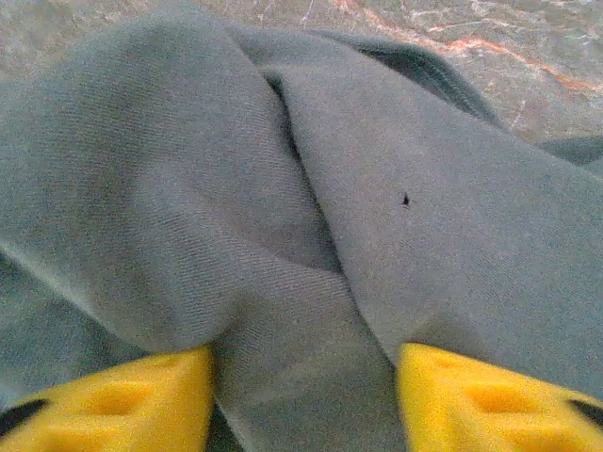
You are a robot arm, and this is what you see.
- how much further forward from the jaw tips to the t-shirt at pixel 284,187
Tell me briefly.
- 19mm.
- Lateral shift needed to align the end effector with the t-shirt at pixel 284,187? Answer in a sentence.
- My estimate is 6mm left.
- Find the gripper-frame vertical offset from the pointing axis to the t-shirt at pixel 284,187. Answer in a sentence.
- That's 40mm up, gripper frame.
